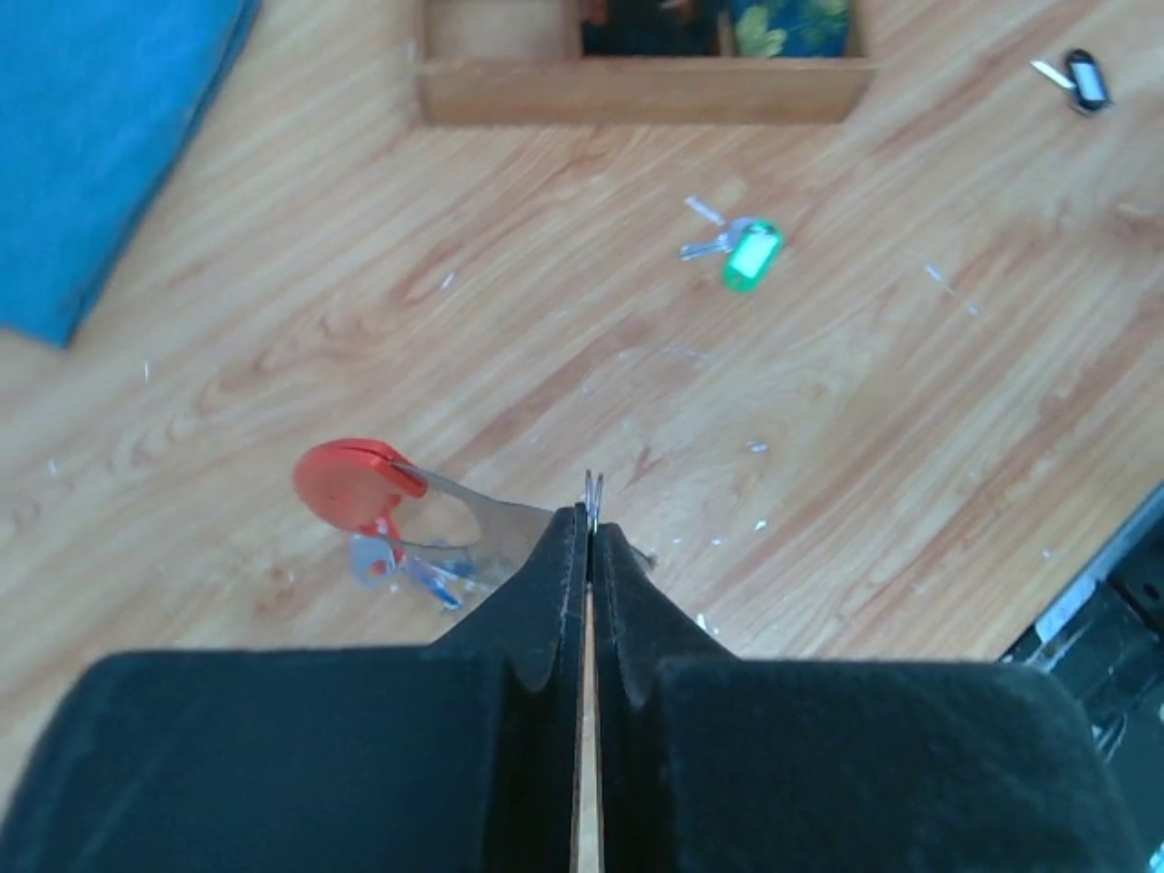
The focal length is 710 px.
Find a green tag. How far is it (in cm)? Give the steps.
Position in the image: (761, 244)
Edges: (733, 288), (771, 226)
Size in the image = √((771 − 733)² + (288 − 226)²) = 73 px
Real size ≈ 4.4 cm
Distance = focal length × real size ÷ size in the image = 710 × 4.4 ÷ 73 = 42.8 cm
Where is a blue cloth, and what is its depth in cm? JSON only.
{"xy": [111, 82], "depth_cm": 38.3}
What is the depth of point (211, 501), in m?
0.360
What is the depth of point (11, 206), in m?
0.367
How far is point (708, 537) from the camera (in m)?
0.378
